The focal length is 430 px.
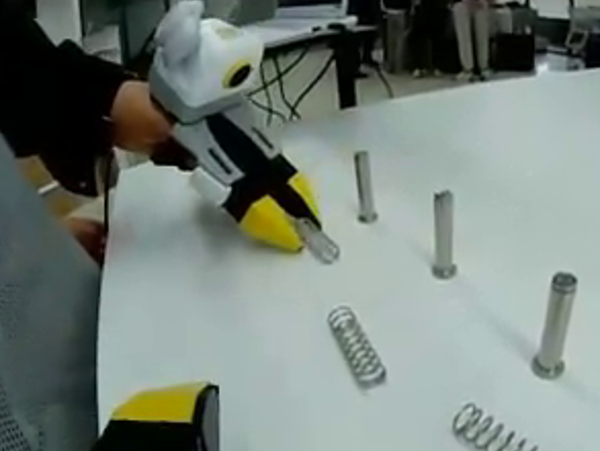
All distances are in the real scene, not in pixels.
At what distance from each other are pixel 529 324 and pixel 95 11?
6.27 m

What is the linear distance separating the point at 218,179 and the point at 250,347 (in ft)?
0.41

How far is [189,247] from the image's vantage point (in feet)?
1.23

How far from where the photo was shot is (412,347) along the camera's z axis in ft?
0.74

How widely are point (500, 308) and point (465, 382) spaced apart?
0.202 feet

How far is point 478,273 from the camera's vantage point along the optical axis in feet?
0.88

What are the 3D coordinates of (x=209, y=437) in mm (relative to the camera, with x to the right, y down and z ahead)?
(-23, 47, 89)

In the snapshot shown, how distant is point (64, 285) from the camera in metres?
0.31

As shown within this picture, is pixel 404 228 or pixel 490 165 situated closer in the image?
pixel 404 228

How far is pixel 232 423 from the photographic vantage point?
20.3 centimetres

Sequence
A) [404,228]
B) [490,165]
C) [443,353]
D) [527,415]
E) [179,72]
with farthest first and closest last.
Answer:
[490,165]
[404,228]
[179,72]
[443,353]
[527,415]

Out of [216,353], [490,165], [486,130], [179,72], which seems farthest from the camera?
[486,130]

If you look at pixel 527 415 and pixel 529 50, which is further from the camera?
pixel 529 50

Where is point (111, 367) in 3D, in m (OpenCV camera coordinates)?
(-0.128, 0.089, 0.253)

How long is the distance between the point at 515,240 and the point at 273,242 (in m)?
0.18

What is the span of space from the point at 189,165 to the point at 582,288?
294 mm

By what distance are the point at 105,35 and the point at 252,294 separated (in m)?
6.03

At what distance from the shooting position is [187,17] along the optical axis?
0.902ft

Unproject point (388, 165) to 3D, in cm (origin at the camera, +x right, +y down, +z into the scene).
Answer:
(9.4, -6.5, 45.7)

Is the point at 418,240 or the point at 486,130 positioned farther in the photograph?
the point at 486,130

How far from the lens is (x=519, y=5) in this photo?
15.050 ft

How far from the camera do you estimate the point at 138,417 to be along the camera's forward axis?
0.272ft

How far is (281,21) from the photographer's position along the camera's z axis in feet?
2.43
